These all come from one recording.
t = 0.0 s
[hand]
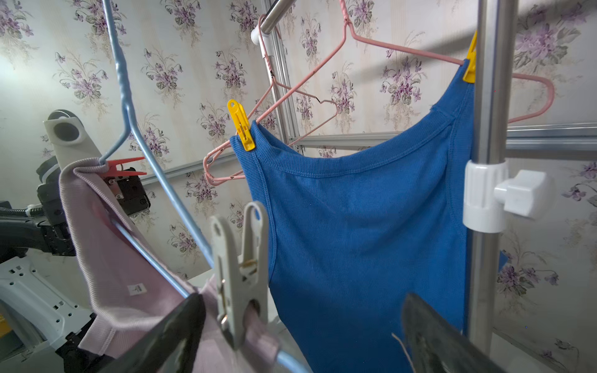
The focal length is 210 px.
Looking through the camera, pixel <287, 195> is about twenty-seven centimetres away.
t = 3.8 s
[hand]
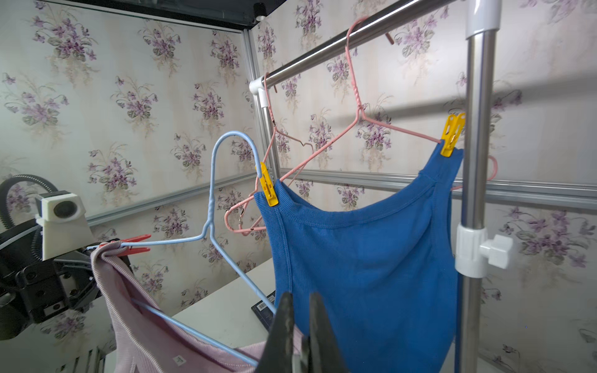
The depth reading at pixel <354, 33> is twenty-six centimetres.
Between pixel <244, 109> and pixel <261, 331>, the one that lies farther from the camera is pixel <244, 109>.
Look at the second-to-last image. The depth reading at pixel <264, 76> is eighty-nine centimetres.
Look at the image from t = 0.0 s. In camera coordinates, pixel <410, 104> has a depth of fifty-two centimetres.
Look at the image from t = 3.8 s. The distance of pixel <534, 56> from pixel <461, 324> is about forty-four centimetres.
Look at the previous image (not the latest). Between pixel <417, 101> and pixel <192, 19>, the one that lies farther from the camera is pixel <192, 19>.
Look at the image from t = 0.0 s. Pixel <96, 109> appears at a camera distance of sixty-six centimetres.
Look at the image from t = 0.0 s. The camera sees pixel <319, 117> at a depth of eighty-three centimetres.
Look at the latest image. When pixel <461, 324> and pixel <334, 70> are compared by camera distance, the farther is pixel <334, 70>.
